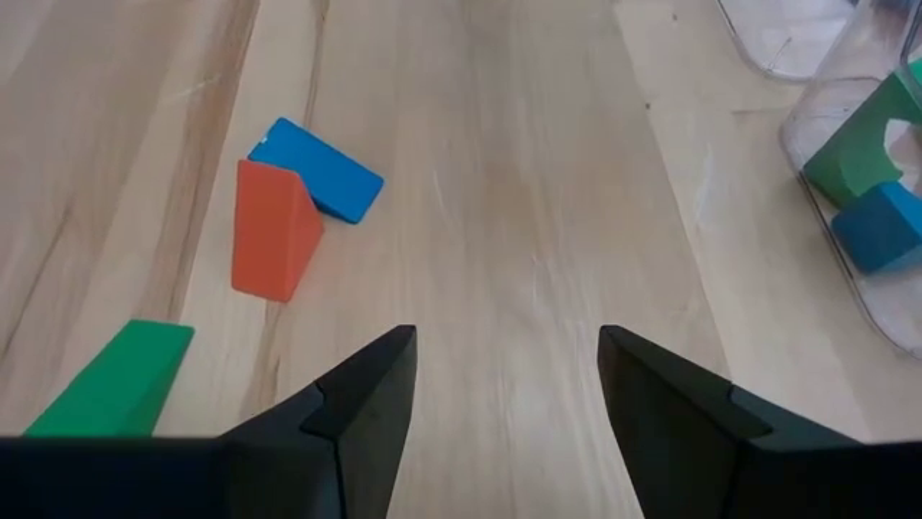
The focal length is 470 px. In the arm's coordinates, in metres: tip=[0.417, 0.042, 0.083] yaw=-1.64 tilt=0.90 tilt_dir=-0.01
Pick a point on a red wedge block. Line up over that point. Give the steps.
Red wedge block: at (277, 216)
Where the gripper would land: (505, 419)
Gap right in the image ≈ -0.092 m
Gap up in the image ≈ 0.076 m
Image right, in the arm's axes = (cos(yaw), sin(yaw)) = (cos(-1.64), sin(-1.64)) = (-0.069, -0.998)
Image up, in the arm's axes = (-sin(yaw), cos(yaw)) = (0.998, -0.069)
Move = gap right × image right + gap up × image up = -0.092 × (-0.069, -0.998) + 0.076 × (0.998, -0.069) = (0.082, 0.087) m
Target = tip + move = (0.417, 0.042) + (0.082, 0.087) = (0.499, 0.129) m
Distance to move = √(0.082² + 0.087²) = 0.120 m
Already lined up (within 0.02 m)? 0.120 ≥ 0.02, so no
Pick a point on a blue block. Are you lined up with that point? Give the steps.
Blue block: at (343, 186)
Where the gripper would land: (505, 419)
Gap right in the image ≈ -0.073 m
Gap up in the image ≈ 0.105 m
Image right, in the arm's axes = (cos(yaw), sin(yaw)) = (cos(-1.64), sin(-1.64)) = (-0.069, -0.998)
Image up, in the arm's axes = (-sin(yaw), cos(yaw)) = (0.998, -0.069)
Move = gap right × image right + gap up × image up = -0.073 × (-0.069, -0.998) + 0.105 × (0.998, -0.069) = (0.110, 0.066) m
Target = tip + move = (0.417, 0.042) + (0.110, 0.066) = (0.527, 0.108) m
Distance to move = √(0.110² + 0.066²) = 0.128 m
Lined up (within 0.02 m)? 0.128 ≥ 0.02, so no
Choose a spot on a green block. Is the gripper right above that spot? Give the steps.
Green block: at (107, 405)
Where the gripper would land: (505, 419)
Gap right in the image ≈ -0.148 m
Gap up in the image ≈ 0.002 m
Image right, in the arm's axes = (cos(yaw), sin(yaw)) = (cos(-1.64), sin(-1.64)) = (-0.069, -0.998)
Image up, in the arm's axes = (-sin(yaw), cos(yaw)) = (0.998, -0.069)
Move = gap right × image right + gap up × image up = -0.148 × (-0.069, -0.998) + 0.002 × (0.998, -0.069) = (0.012, 0.148) m
Target = tip + move = (0.417, 0.042) + (0.012, 0.148) = (0.429, 0.190) m
Distance to move = √(0.012² + 0.148²) = 0.148 m
Lined up (within 0.02 m)? 0.148 ≥ 0.02, so no
